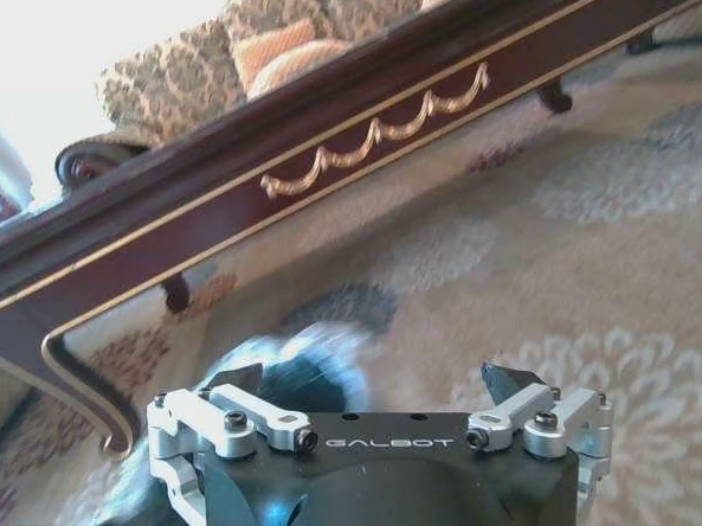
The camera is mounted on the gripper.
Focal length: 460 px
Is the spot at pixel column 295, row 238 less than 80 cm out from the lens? no
